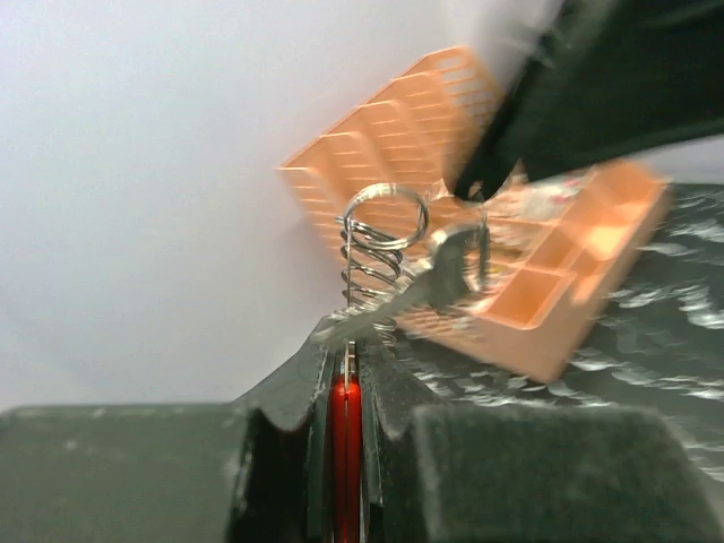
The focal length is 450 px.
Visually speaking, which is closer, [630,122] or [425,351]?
[630,122]

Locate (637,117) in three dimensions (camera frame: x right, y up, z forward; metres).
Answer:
(0.057, 0.032, 0.088)

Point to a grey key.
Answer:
(436, 282)

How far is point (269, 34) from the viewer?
1.996 feet

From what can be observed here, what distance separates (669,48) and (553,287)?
1.438 ft

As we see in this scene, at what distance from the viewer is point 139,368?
58.1cm

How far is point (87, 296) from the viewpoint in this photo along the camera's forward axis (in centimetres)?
53.4

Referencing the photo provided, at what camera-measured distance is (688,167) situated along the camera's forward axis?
2.110 ft

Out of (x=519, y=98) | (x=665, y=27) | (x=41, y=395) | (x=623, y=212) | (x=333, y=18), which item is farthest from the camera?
(x=333, y=18)

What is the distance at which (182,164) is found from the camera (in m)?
0.575

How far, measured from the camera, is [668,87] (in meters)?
0.084

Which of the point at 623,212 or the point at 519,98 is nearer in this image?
the point at 519,98

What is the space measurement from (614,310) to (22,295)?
2.224 ft

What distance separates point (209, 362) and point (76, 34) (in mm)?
432

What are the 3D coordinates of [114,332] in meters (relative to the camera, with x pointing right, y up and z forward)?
(-0.302, -0.073, 0.558)

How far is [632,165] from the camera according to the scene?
582 mm

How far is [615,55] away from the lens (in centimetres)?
8.3

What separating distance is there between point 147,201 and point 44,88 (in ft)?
0.515
